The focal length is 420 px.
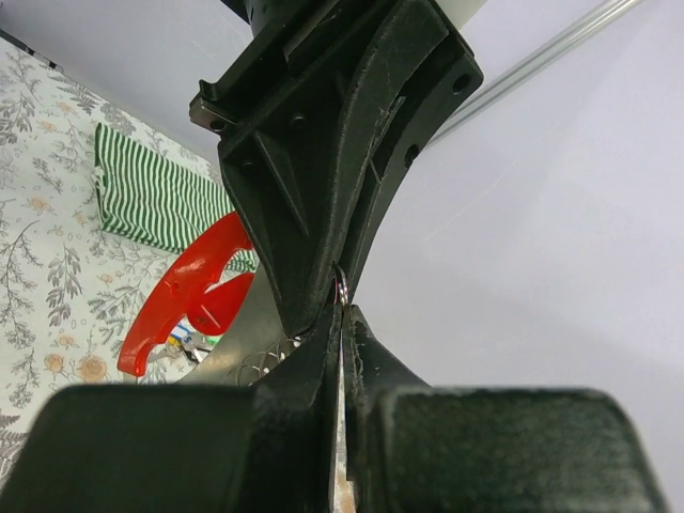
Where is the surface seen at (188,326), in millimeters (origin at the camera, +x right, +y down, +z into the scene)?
(-217, 90, 576)

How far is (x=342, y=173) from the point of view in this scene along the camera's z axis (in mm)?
145

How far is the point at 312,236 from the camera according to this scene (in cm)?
15.3

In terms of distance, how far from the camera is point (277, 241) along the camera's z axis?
0.532 ft

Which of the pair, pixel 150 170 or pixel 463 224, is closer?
pixel 150 170

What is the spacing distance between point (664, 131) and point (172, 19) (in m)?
0.827

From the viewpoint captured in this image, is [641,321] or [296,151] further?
[641,321]

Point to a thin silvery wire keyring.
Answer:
[342, 283]

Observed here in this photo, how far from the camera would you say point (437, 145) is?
0.969 meters

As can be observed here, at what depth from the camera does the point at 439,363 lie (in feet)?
2.613

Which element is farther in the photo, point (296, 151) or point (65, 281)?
point (65, 281)

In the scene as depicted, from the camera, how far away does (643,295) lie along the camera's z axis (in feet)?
2.071

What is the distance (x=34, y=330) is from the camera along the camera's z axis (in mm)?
421

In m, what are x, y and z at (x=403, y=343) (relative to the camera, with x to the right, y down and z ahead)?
(0.118, 0.169, 0.858)

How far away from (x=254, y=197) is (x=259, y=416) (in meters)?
0.145

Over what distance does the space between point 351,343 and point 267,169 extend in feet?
0.298

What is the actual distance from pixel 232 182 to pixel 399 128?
0.227 ft

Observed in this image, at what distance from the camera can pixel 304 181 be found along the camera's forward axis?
0.159 meters
